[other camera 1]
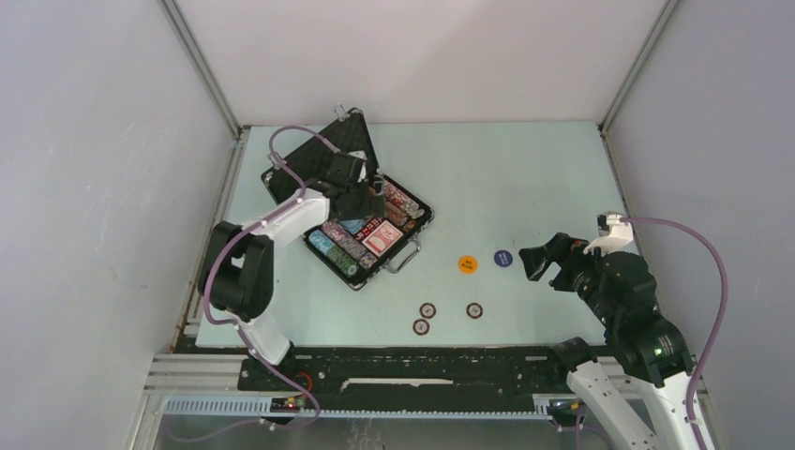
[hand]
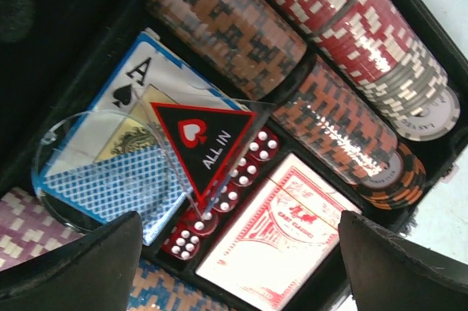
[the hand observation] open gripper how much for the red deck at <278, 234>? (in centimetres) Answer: 8.9
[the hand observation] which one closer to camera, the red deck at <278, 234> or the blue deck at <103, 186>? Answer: blue deck
